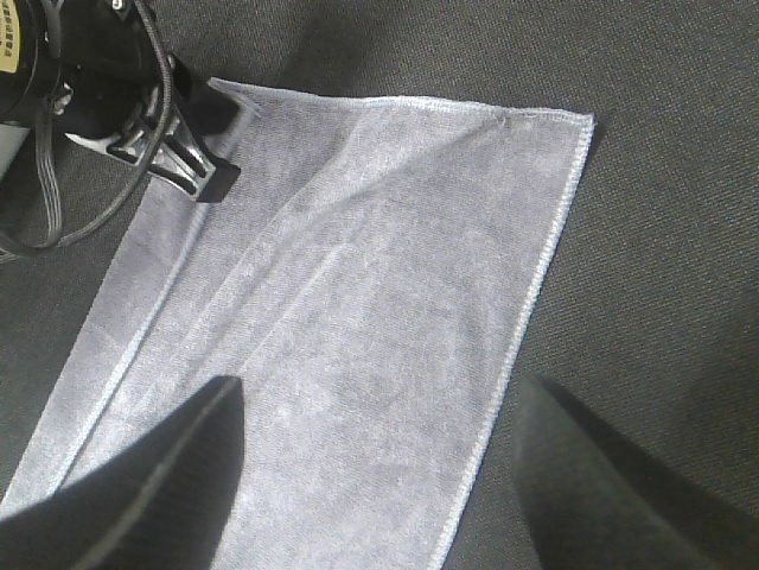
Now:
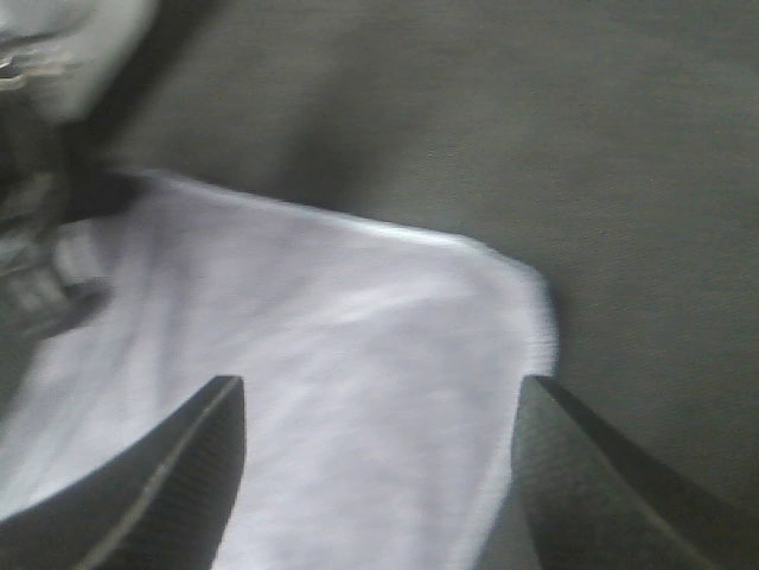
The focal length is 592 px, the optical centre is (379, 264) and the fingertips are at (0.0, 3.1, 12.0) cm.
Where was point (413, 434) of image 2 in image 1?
[448, 271]
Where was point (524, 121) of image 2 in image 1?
out of view
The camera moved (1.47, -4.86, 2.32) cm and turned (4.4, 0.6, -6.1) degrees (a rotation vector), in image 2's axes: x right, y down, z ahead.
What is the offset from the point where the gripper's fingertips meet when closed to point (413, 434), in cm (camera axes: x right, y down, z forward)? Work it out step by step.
In image 1: (448, 271)
Lens distortion: small
With the camera's turn undone = (448, 271) rotated by (-4.4, -0.6, 6.1) degrees = (438, 323)
Parallax in y = 323 − 434 = -111 px
Pixels from centre = 323 − 264 = 59 px
Depth = (focal length × move down − pixels from centre × move ahead) / parallax = (592 × (-4.86) − 59 × 2.32) / (-111) = (-2877.12 − 136.88) / (-111) = -3014 / (-111) = 27.2 cm
Right of the camera = (x − centre x) × depth / focal length = (413 − 379) × 27.2 / 592 = 1.6 cm
Down from the camera = (y − centre y) × depth / focal length = (434 − 264) × 27.2 / 592 = 7.8 cm
Offset = (right, down, depth) − fingertips = (1.6, 7.8, 27.2) − (0.0, 3.1, 12.0) = (1.6, 4.7, 15.2) cm
If I closed now, would that point be between the fingertips? no
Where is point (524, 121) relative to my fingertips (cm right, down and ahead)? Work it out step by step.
In image 1: out of view, so can't triangulate
Estimated depth ≈ 31.0 cm
Right of the camera = (x − centre x) × depth / focal length = (524 − 379) × 31.0 / 592 = 7.6 cm
Down from the camera = (y − centre y) × depth / focal length = (121 − 264) × 31.0 / 592 = -7.5 cm
Offset = (right, down, depth) − fingertips = (7.6, -7.5, 31.0) − (0.0, 3.1, 12.0) = (7.6, -10.6, 19.0) cm
If I closed now, would that point be between the fingertips? no
